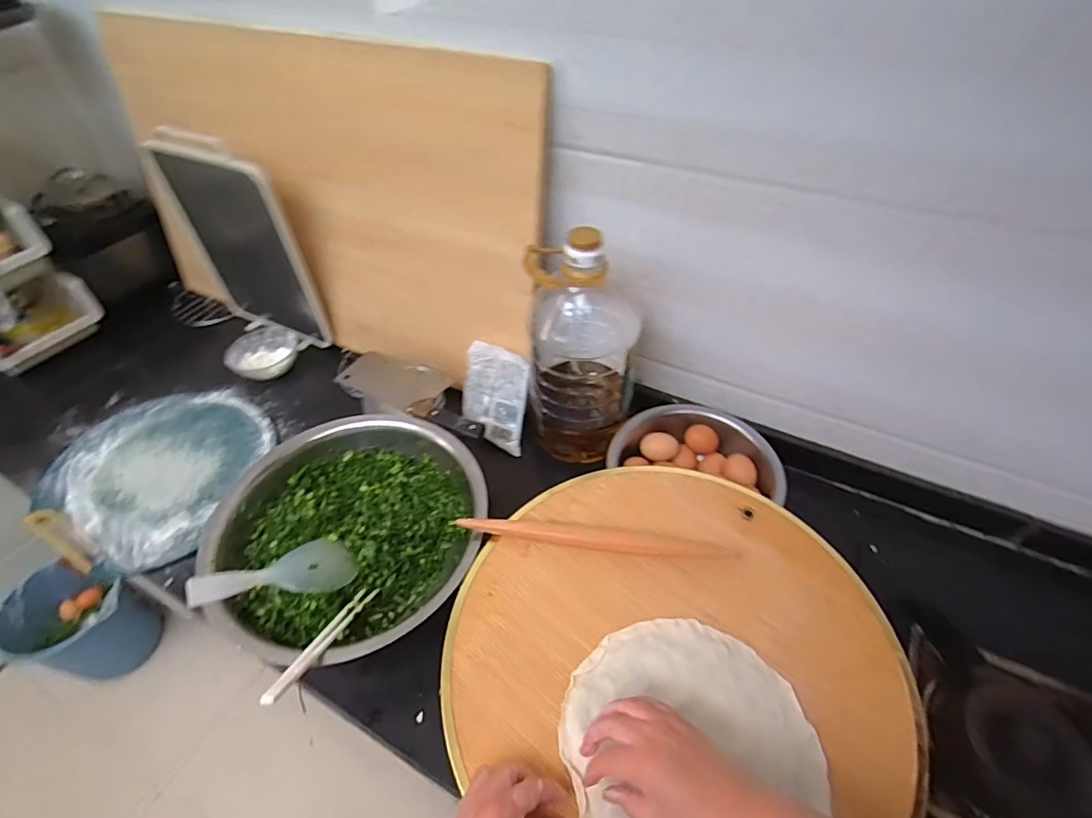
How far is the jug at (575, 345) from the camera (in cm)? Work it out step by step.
Edge pixels: (579, 226), (589, 464)
True span parallel to the image plane ≈ 33.9 cm
Span in the image = √((589 − 579)² + (464 − 226)²) = 238 px
Focal length ≈ 530 px
Depth = focal length × true span ÷ span in the image = 530 × 33.9 ÷ 238 = 75.5 cm
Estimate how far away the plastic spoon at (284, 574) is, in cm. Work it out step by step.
Edge pixels: (189, 606), (354, 556)
True span parallel to the image plane ≈ 20.6 cm
Span in the image = √((354 − 189)² + (606 − 556)²) = 172 px
Depth = focal length × true span ÷ span in the image = 530 × 20.6 ÷ 172 = 63.5 cm
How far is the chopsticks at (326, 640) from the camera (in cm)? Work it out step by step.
Edge pixels: (373, 590), (266, 705)
True span parallel to the image plane ≈ 17.1 cm
Span in the image = √((373 − 266)² + (705 − 590)²) = 157 px
Depth = focal length × true span ÷ span in the image = 530 × 17.1 ÷ 157 = 57.7 cm
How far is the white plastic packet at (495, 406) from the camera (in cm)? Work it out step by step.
Edge pixels: (500, 346), (490, 442)
True span parallel to the image plane ≈ 15.4 cm
Span in the image = √((500 − 490)² + (442 − 346)²) = 97 px
Depth = focal length × true span ÷ span in the image = 530 × 15.4 ÷ 97 = 84.1 cm
